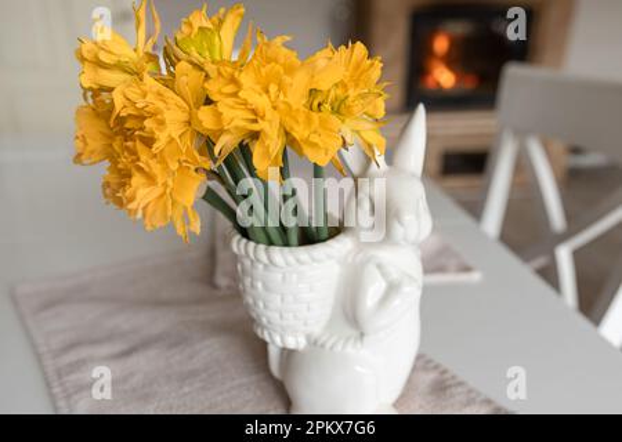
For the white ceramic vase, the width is 13.5 cm.
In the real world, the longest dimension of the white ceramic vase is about 22.0 cm.
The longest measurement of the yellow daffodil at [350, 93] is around 6.8 cm.
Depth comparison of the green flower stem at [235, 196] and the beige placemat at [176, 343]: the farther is the beige placemat.
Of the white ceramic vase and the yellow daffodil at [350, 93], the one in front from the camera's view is the yellow daffodil.
